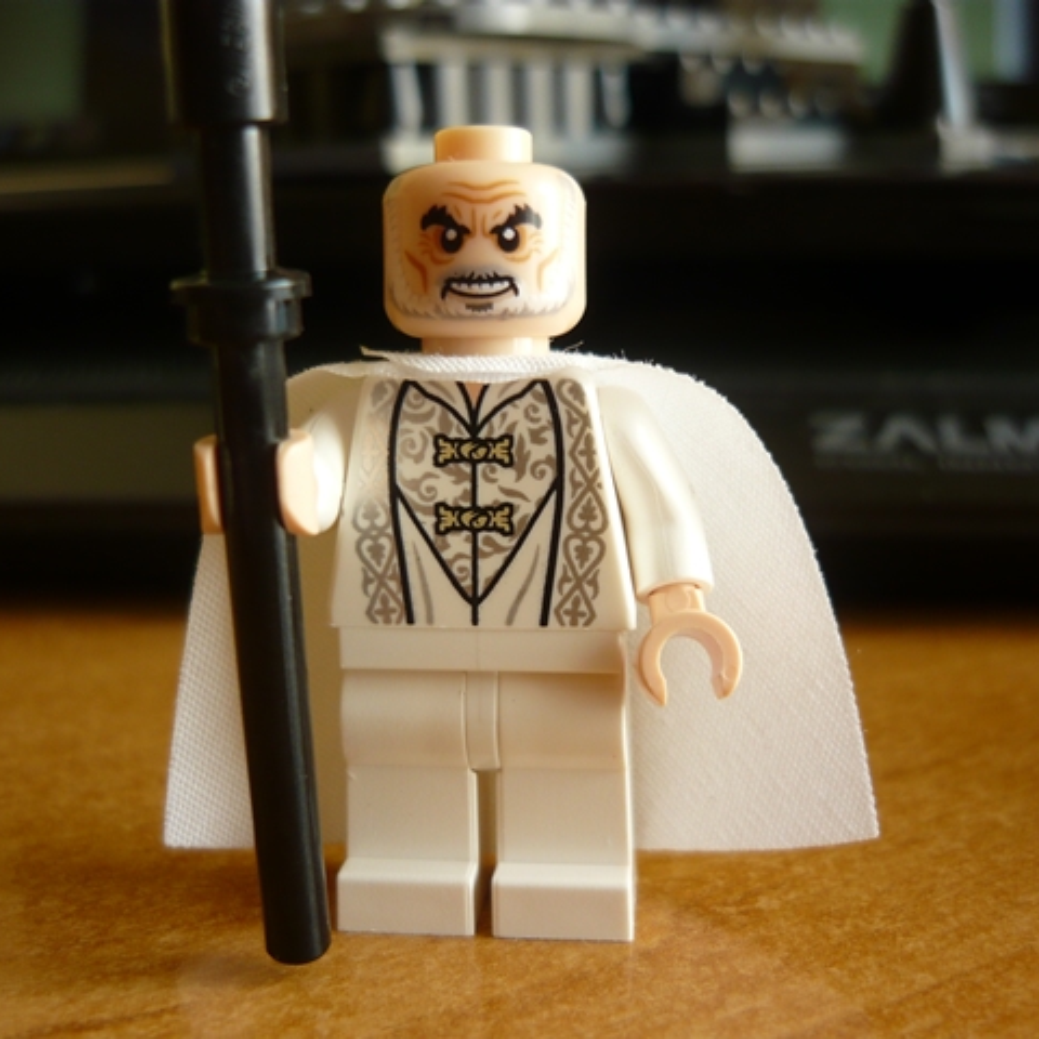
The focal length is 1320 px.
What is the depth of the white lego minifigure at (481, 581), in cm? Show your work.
Edge pixels: (517, 127), (517, 937)
Real size ≈ 4.1 cm
Size in pixels = 937 - 127 = 810 px
Distance from the camera = focal length × real size / size in pixels = 1320 × 4.1 / 810 = 6.7 cm
